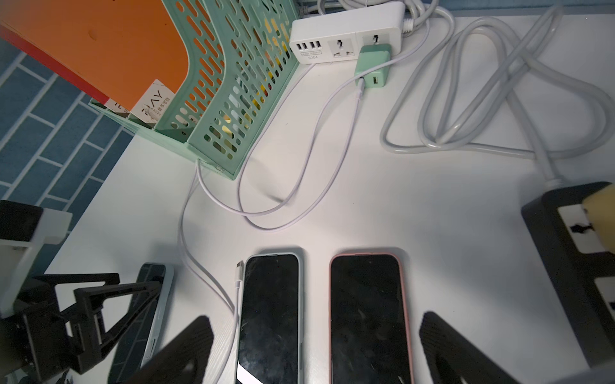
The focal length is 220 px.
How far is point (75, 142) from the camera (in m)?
0.441
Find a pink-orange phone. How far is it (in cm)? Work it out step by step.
Location: (367, 316)
Edges: (330, 319), (405, 318)
Size in pixels = √((405 - 330)² + (319 - 318)²) = 75 px
Actual size ≈ 7.1 cm
Distance from the camera = focal length · actual size / size in pixels = 220 · 7.1 / 75 = 20.8 cm
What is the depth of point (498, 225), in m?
0.203
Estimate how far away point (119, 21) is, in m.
0.267
